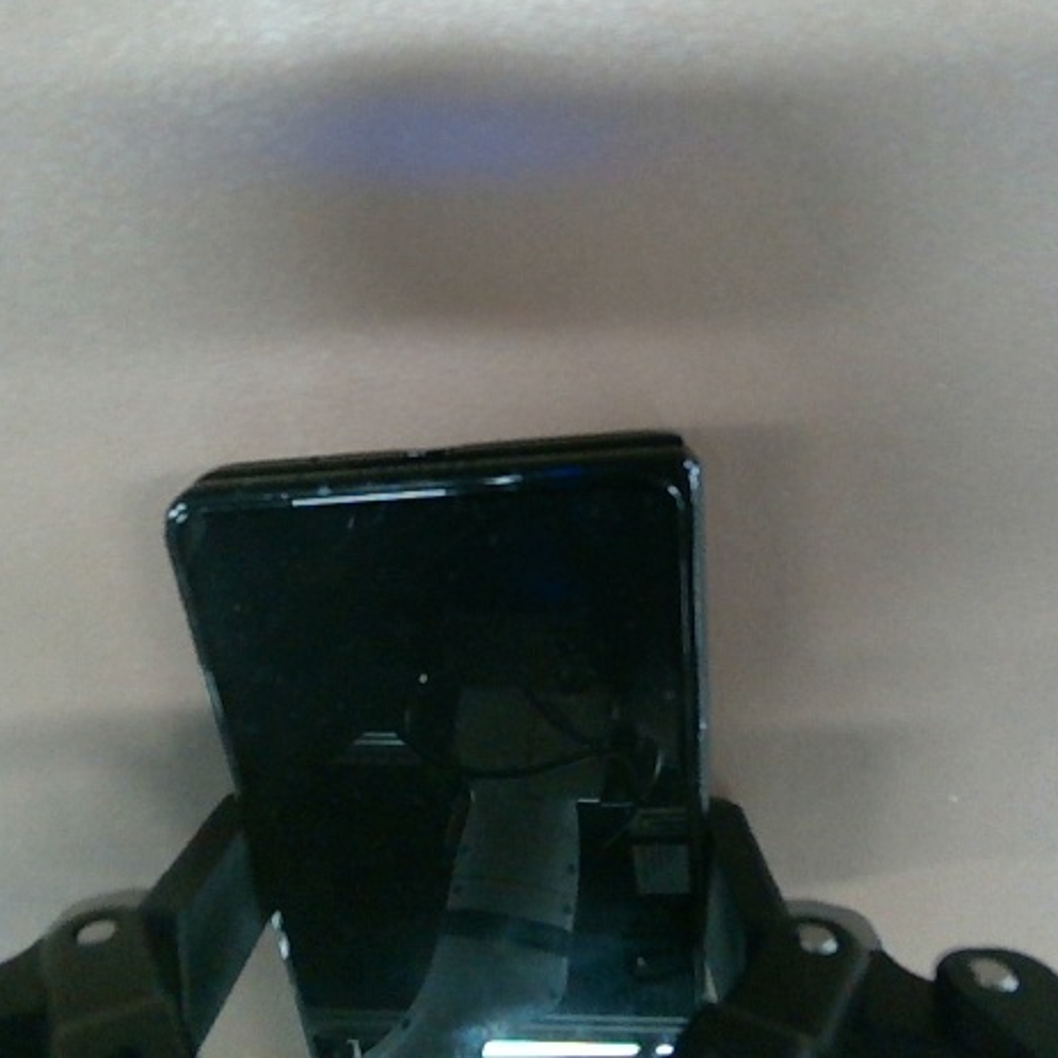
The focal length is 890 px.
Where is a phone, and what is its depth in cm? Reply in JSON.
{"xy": [449, 636], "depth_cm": 12.3}
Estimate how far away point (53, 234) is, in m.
0.112
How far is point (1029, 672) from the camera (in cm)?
13.7
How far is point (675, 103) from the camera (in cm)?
10.6
